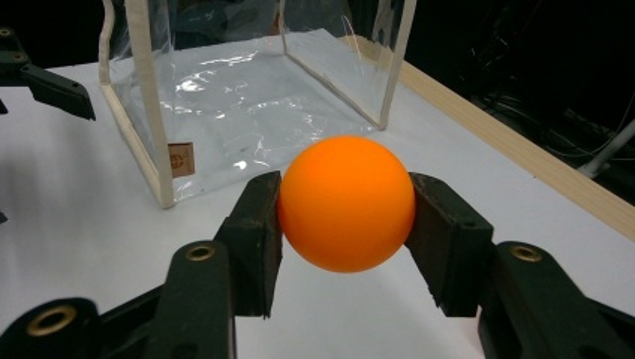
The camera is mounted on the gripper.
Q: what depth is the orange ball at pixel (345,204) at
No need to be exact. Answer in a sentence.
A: The orange ball at pixel (345,204) is at a depth of 80 mm.
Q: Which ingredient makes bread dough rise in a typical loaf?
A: Yeast
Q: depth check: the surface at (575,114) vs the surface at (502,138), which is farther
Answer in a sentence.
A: Measured from the camera, the farther of the surface at (575,114) and the surface at (502,138) is the surface at (575,114).
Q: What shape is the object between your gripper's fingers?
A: Round, like a sphere
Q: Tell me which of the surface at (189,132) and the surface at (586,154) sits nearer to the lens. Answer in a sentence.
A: Between the surface at (586,154) and the surface at (189,132), the nearer to the camera turns out to be the surface at (189,132).
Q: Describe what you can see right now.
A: My black gripper is holding an orange ball above a white table, with a clear plastic container with pale edging behind it and part of another black device at the left.
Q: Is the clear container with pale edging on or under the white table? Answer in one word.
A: On
